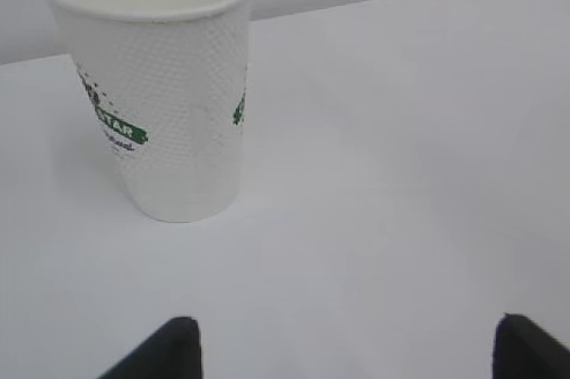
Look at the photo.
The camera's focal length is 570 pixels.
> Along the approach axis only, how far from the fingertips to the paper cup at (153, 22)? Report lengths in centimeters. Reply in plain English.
Looking down the gripper's axis, the fingertips are behind the paper cup at (153, 22) by 11.4 centimeters.
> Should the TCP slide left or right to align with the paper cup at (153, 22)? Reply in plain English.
Relative to the end effector, the paper cup at (153, 22) falls on the left.
